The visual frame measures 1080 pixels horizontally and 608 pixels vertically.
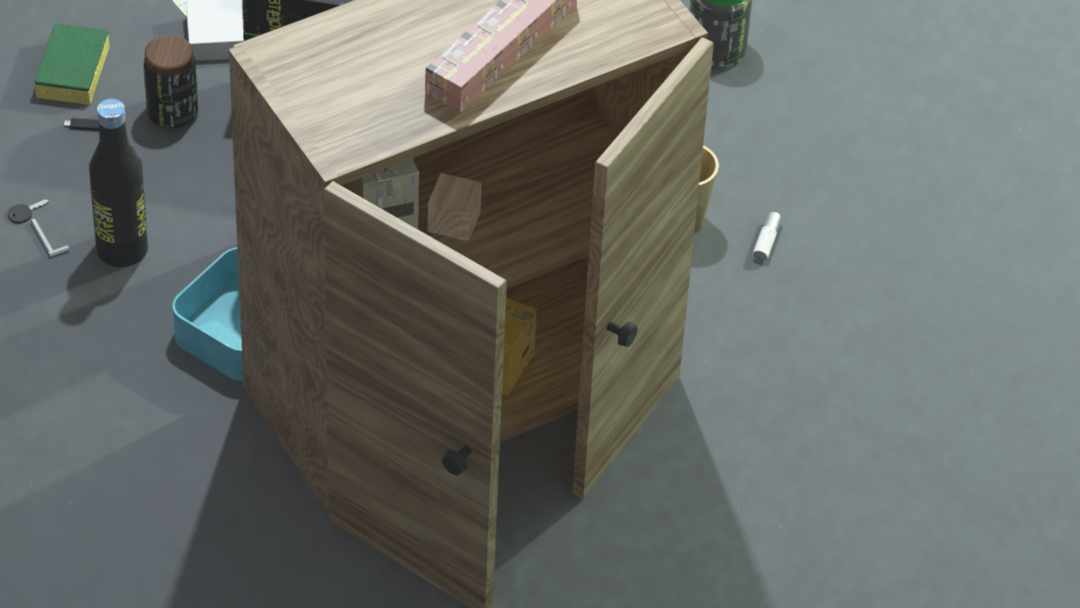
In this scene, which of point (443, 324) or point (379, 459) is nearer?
point (443, 324)

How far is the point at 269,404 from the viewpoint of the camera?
3.872m

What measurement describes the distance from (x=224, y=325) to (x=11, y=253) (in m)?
0.274

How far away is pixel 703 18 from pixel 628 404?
0.613 m

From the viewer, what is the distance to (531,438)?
12.810 feet

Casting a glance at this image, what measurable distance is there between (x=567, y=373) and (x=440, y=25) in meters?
0.539

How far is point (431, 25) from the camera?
3.574 metres

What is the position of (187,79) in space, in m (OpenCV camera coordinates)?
(-0.417, -0.266, 4.145)

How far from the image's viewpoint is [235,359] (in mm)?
3918

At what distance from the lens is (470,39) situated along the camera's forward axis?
3510 millimetres

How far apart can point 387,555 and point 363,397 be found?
0.246 meters

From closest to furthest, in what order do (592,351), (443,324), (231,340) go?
(443,324), (592,351), (231,340)

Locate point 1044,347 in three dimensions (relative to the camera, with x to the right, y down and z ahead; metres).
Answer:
(0.580, 0.050, 4.021)

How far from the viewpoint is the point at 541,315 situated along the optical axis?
157.75 inches

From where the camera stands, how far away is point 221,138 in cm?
419.3

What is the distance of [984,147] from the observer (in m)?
4.228

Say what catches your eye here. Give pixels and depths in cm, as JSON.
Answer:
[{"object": "sponge", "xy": [72, 63], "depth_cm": 422.6}, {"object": "battery", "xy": [767, 236], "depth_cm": 409.5}]

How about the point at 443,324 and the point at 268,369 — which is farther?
the point at 268,369
